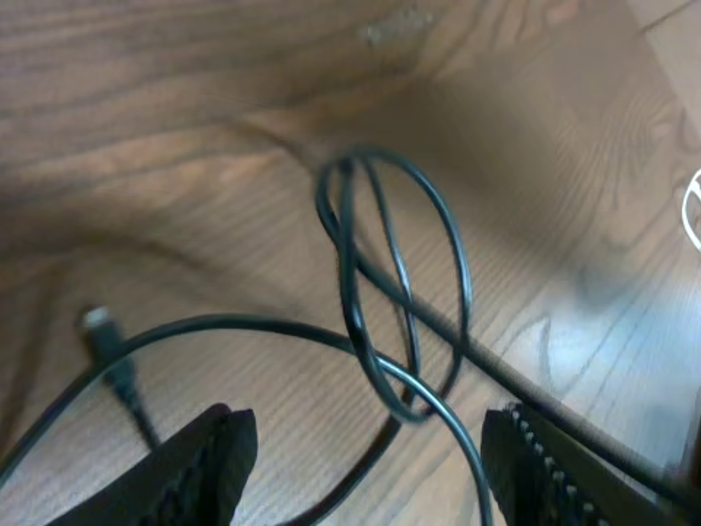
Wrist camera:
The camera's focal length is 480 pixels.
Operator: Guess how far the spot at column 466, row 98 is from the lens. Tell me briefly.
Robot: Roughly 34 centimetres from the viewpoint.
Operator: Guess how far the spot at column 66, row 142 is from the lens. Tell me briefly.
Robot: Roughly 18 centimetres from the viewpoint.
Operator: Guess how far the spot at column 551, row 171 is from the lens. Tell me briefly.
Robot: Roughly 38 centimetres from the viewpoint.
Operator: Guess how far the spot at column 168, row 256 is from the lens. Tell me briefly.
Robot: Roughly 19 centimetres from the viewpoint.
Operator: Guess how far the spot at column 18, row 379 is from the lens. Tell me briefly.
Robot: Roughly 16 centimetres from the viewpoint.
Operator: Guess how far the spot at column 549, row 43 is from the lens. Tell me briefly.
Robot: Roughly 45 centimetres from the viewpoint.
